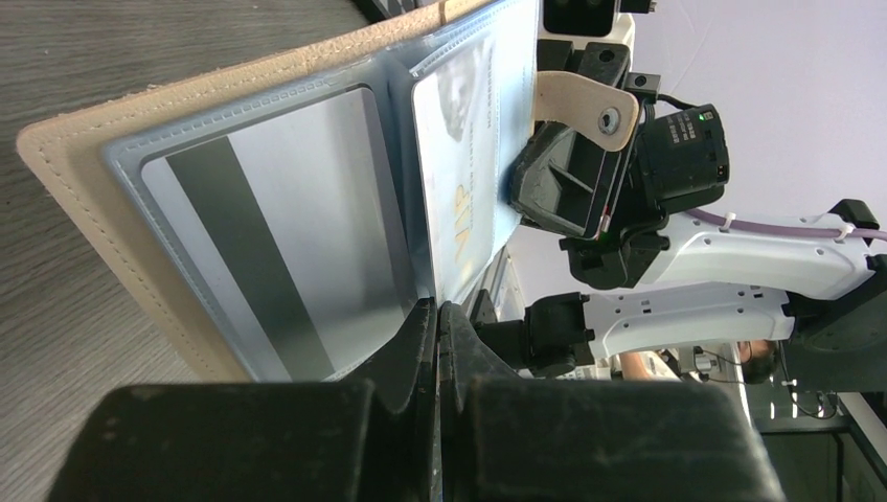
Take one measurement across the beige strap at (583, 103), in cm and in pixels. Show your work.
Real size ≈ 2.0 cm
Edge pixels: (574, 128), (593, 81)
Size in pixels = √((593 − 574)² + (128 − 81)²) = 51 px
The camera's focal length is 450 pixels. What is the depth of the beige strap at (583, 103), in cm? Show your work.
Distance = focal length × real size / size in pixels = 450 × 2.0 / 51 = 17.6 cm
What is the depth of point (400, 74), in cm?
11.2
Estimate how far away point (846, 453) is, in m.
4.285
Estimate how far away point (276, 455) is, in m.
0.031
